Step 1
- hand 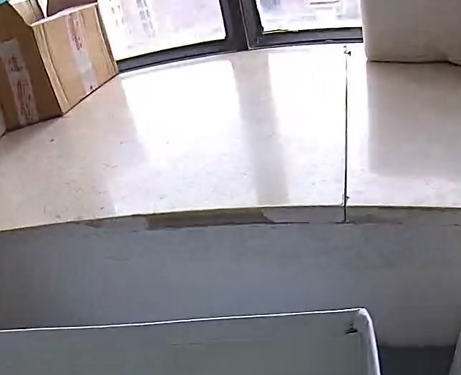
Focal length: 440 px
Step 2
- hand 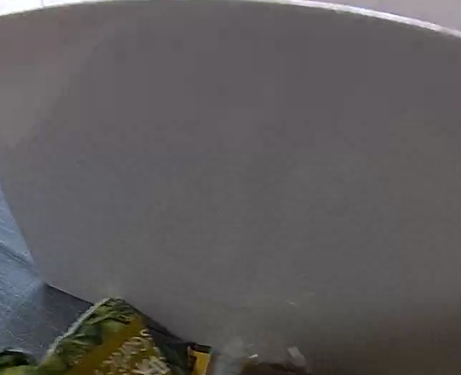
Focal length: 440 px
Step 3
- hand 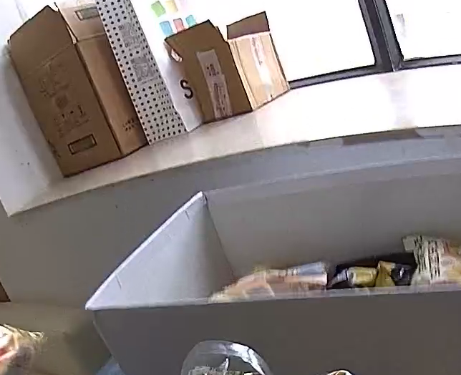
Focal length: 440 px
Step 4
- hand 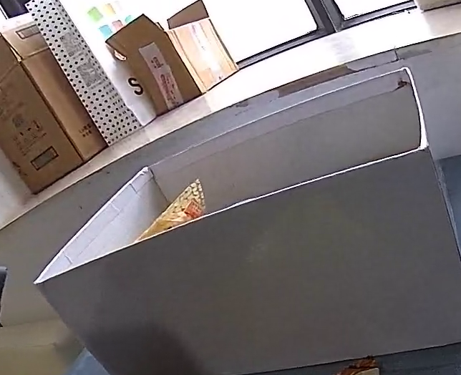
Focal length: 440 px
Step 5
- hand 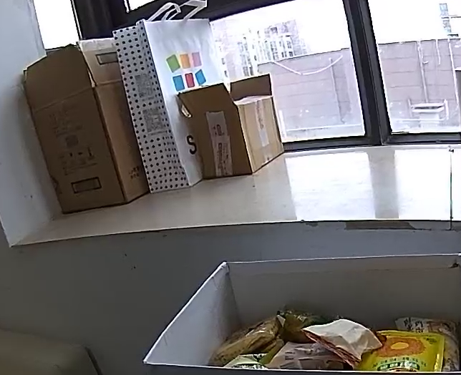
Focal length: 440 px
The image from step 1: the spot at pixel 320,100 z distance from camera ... 0.462m
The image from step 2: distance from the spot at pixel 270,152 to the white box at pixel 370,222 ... 0.025m
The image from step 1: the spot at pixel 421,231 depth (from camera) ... 0.267m
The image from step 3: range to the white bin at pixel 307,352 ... 0.237m
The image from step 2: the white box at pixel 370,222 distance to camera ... 0.088m
